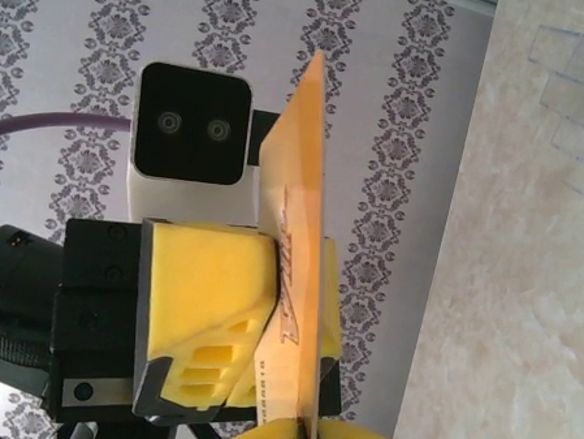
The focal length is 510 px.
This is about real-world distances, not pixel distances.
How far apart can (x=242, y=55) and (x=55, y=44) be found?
0.238 meters

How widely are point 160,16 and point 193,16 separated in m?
0.042

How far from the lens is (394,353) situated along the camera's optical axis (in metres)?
0.725

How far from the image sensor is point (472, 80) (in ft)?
2.412

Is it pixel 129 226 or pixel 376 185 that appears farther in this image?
pixel 376 185

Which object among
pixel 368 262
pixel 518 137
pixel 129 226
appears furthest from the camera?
pixel 368 262

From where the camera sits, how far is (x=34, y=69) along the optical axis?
0.670 metres

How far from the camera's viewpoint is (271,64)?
705 mm

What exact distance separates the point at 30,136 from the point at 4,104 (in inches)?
2.07

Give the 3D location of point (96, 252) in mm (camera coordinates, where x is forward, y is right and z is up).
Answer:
(174, -66, -11)

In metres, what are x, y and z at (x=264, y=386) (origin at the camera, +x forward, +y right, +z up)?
(0.121, -0.007, -0.040)

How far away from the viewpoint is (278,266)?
0.363 feet

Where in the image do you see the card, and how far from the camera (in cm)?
[297, 233], 9.6 cm

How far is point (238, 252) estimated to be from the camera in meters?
0.115

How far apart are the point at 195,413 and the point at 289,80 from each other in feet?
1.997

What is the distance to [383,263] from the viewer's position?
2.376 feet

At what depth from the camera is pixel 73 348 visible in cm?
16.7

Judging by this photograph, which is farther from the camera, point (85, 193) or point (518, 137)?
point (85, 193)
